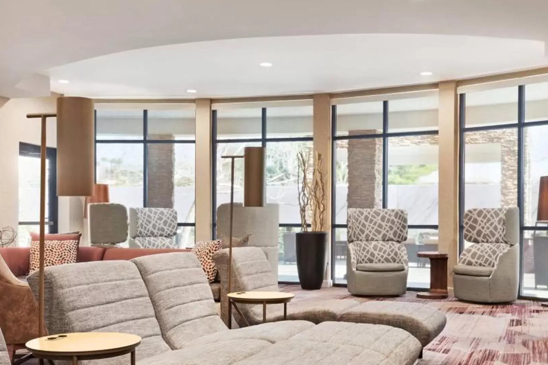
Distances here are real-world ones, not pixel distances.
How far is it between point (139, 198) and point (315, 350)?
9405mm

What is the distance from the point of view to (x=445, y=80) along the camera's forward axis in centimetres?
995

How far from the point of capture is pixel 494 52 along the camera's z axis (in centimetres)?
841

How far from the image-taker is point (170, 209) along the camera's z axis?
10.8m

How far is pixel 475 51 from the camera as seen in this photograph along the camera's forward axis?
839cm

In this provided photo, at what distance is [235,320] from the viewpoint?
5.69 m

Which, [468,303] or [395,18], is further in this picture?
[468,303]

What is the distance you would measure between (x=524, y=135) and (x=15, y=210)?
766 cm

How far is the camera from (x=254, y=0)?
19.0 ft

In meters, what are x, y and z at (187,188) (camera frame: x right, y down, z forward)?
(-1.53, 0.11, 11.88)

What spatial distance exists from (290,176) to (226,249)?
6016 mm

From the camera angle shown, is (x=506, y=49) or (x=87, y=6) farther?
(x=506, y=49)

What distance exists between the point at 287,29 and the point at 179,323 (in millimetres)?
3778

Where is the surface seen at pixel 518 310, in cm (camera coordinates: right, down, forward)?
(287, 151, 776)

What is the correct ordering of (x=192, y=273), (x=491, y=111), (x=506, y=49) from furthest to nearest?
(x=491, y=111), (x=506, y=49), (x=192, y=273)

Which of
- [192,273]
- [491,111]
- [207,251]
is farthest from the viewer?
[491,111]

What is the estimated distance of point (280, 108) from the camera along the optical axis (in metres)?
11.6

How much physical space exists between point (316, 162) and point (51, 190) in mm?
4555

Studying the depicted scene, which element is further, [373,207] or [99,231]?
[373,207]

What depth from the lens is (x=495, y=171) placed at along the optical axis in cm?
970

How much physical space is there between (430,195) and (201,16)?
17.7 feet

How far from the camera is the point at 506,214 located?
855 cm

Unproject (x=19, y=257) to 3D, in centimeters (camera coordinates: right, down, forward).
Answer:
(-271, 80, 710)
